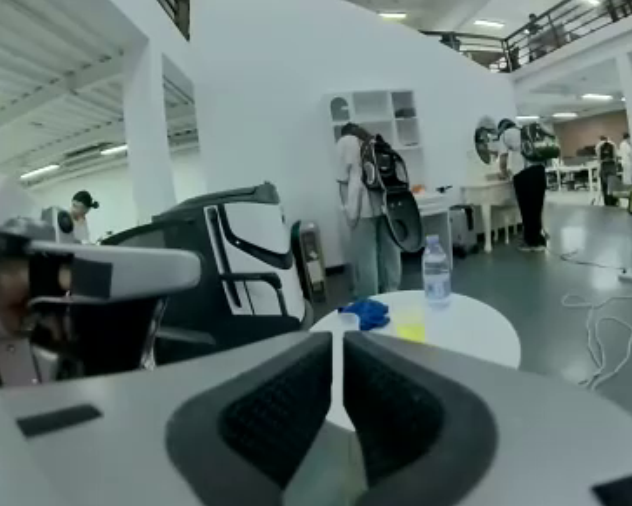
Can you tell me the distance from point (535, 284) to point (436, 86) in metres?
2.277

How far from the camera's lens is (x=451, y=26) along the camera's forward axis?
4.471m

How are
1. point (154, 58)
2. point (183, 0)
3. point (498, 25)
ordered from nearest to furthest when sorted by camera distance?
point (154, 58) → point (183, 0) → point (498, 25)

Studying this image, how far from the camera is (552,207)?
11.371ft

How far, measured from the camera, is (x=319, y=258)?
7.006 feet

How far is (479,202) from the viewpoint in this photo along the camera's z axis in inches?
97.22

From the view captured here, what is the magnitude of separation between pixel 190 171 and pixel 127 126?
313.7cm

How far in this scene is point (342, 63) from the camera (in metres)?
2.259

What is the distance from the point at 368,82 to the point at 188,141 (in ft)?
11.702

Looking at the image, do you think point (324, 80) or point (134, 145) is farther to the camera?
point (324, 80)

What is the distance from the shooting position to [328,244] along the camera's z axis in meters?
2.731

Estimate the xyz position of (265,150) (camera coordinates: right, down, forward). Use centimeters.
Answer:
(-51.9, -101.2, 247.0)

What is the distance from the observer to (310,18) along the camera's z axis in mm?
2123

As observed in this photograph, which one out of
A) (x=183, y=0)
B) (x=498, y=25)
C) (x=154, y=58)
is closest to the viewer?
(x=154, y=58)

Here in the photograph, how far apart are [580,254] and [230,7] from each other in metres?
4.444

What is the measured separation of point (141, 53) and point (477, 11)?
664.8cm

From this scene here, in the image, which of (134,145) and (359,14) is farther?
(359,14)

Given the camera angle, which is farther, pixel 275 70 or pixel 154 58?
pixel 275 70

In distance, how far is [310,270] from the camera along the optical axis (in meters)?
2.160

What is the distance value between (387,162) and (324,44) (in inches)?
66.58

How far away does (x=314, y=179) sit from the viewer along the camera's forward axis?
8.384 ft

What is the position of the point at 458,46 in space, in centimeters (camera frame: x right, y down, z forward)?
(264.8, -377.9, 349.7)

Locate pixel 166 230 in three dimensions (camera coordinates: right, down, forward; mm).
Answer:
(-716, -88, 1177)
